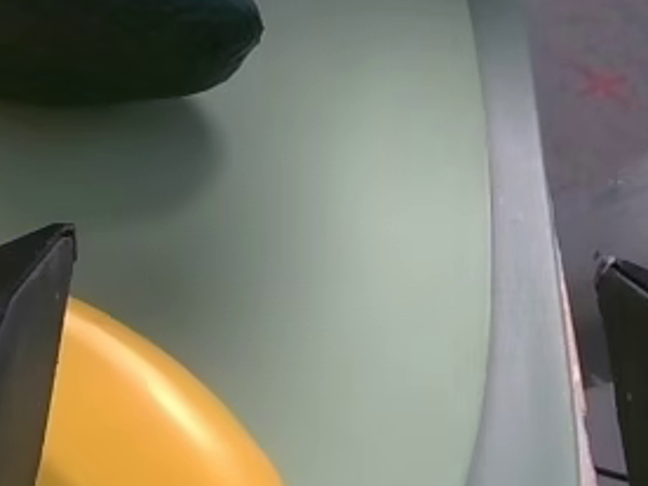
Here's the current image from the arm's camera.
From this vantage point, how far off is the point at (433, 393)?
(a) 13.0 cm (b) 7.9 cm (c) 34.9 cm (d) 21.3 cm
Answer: (d)
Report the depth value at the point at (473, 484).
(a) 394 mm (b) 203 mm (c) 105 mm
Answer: (b)
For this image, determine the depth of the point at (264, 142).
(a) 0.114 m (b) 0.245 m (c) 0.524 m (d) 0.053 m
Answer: (b)
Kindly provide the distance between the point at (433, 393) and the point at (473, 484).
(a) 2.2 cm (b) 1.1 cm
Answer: (a)
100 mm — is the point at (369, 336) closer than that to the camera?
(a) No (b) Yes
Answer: (a)
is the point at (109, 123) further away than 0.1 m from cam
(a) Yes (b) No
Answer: (a)
